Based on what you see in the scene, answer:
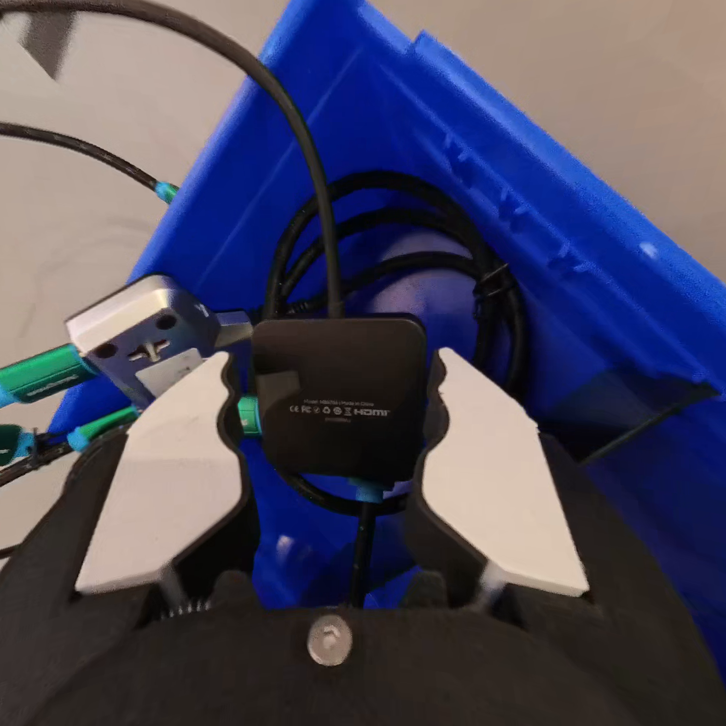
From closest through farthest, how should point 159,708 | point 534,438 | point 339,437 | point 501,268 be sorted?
point 159,708, point 534,438, point 339,437, point 501,268

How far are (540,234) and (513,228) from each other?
17 millimetres

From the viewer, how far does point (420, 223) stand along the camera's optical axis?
0.182m

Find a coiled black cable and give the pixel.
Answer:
(482,248)

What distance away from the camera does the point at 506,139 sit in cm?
9.2

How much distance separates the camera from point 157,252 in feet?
0.422

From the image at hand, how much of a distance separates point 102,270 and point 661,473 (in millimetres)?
373

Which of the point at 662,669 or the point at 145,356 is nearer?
the point at 662,669

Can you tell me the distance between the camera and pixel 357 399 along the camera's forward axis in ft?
0.422

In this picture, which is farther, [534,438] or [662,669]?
[534,438]

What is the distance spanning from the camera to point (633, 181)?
16.7 centimetres

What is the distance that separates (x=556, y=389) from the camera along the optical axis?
0.591ft

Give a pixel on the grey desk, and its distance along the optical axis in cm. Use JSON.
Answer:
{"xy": [11, 236], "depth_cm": 31.6}

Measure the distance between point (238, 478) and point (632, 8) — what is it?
22.4 centimetres

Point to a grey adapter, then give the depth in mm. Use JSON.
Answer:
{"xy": [145, 328], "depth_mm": 126}

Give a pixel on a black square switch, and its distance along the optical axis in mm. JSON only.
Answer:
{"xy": [338, 394], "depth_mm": 129}

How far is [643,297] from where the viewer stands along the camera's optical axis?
98 millimetres

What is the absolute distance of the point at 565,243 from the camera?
0.359 ft

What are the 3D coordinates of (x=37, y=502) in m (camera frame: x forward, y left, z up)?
(0.364, 0.354, -0.152)

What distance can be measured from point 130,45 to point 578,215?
30.9 centimetres

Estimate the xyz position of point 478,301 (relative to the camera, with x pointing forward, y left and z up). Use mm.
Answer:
(177, -51, 27)

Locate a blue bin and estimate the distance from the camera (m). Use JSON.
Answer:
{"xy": [489, 170], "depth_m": 0.113}
